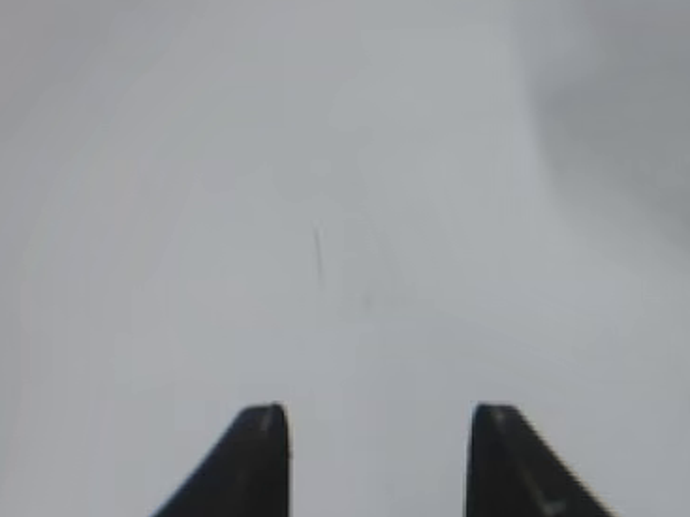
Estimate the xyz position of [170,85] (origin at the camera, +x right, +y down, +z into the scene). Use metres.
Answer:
(-0.106, -0.105, 0.556)

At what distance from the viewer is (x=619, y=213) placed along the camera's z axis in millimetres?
472

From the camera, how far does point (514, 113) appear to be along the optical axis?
527mm

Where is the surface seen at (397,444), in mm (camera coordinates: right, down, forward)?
(22, 77, 389)

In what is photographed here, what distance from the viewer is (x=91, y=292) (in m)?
0.450

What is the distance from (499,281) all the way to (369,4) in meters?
0.249

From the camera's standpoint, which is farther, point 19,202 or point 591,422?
point 19,202

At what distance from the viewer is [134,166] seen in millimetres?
509

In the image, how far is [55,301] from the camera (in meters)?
0.447

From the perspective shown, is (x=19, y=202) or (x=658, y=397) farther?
(x=19, y=202)

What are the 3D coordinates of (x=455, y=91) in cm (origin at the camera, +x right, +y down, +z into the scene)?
(6.6, -9.9, 54.3)

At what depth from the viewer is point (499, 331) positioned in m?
0.425

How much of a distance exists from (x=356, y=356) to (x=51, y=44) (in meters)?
0.316

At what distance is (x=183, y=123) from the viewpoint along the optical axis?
1.748 ft

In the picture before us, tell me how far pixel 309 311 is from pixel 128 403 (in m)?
0.091

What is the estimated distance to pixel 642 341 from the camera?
0.419 m

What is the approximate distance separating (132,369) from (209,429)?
0.049 metres

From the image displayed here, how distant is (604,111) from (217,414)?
0.924 feet

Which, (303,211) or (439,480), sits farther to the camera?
(303,211)

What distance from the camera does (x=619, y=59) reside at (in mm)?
557

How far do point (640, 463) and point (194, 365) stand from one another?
7.66 inches
